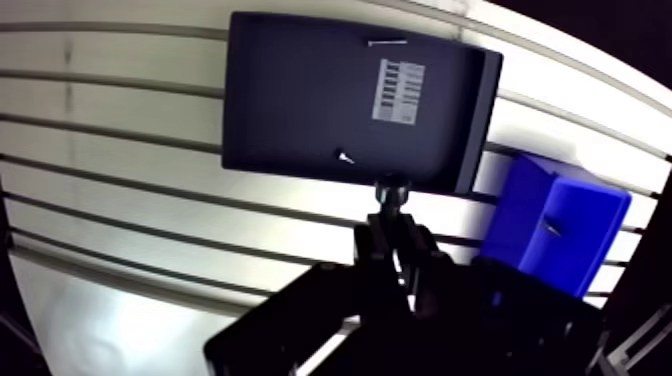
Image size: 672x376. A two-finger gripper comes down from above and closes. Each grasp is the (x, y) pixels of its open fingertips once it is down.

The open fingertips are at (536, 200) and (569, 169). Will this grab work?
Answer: No

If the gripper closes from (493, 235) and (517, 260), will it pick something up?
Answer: No

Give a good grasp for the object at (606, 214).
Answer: [[564, 189], [593, 159]]

